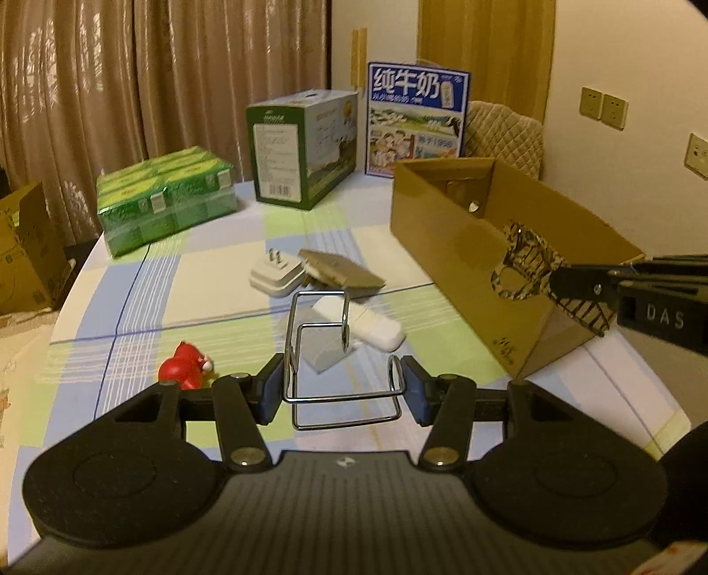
est. distance the surface at column 556, row 114 to the surface at column 225, row 424 (inches) ... 46.0
distant one of the surface at column 556, row 114, the surface at column 105, row 141 ... surface at column 105, row 141
depth order the surface at column 471, row 145 vs the surface at column 225, row 424 - farther ... surface at column 471, row 145
the surface at column 160, row 400 / the surface at column 323, row 53 distance (inches) ... 61.9
the surface at column 323, row 53 vs the surface at column 160, row 400 depth delta (inches) ... 45.4
the surface at column 471, row 145 to the surface at column 205, row 265 straight line (inches) ... 27.9
the surface at column 205, row 265 depth value (inches) ... 18.9
